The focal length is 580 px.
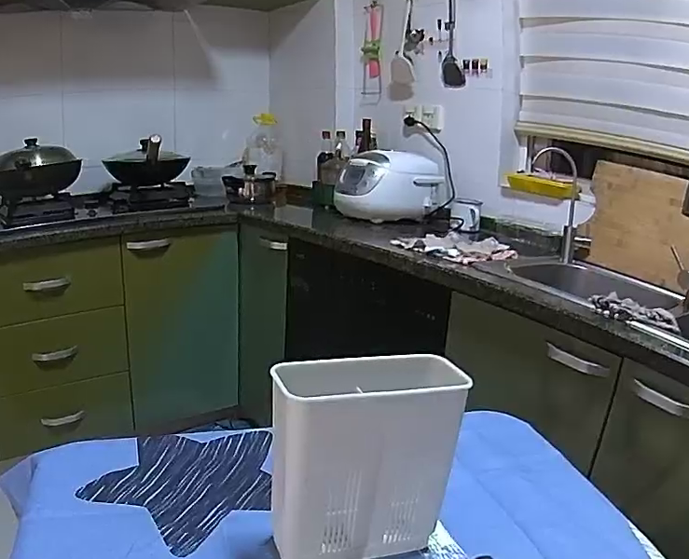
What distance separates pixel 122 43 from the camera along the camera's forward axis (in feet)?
6.506

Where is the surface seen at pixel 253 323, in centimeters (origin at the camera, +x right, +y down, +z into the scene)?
(-29.8, 14.4, 185.5)

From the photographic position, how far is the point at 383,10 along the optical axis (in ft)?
6.480

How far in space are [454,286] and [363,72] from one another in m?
1.238

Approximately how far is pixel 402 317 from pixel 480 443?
0.677m

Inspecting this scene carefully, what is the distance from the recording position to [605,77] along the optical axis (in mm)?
1466

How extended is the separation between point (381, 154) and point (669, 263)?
34.26 inches

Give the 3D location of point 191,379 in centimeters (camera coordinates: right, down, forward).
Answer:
(-51.6, 33.6, 187.1)

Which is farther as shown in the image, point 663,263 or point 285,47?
point 285,47

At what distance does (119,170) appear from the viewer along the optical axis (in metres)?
1.809

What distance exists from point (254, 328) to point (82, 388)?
0.589 meters

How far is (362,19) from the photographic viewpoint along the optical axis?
2.059 meters

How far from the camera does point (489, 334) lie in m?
1.112

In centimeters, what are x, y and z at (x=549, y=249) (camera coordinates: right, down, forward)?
(57.7, -10.5, 154.5)

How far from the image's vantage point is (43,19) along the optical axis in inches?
69.51

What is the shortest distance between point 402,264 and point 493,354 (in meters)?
0.292

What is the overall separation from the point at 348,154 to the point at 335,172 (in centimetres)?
18.6

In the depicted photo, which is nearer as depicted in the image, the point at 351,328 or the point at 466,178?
the point at 351,328

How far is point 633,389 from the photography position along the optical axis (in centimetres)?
86.2

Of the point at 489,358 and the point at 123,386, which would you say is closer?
the point at 489,358

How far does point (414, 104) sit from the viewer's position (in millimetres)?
1939

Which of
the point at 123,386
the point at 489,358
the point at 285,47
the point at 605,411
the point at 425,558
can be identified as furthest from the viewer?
the point at 285,47

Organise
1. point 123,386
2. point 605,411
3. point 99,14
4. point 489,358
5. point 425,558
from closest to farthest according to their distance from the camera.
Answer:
point 425,558 → point 605,411 → point 489,358 → point 123,386 → point 99,14
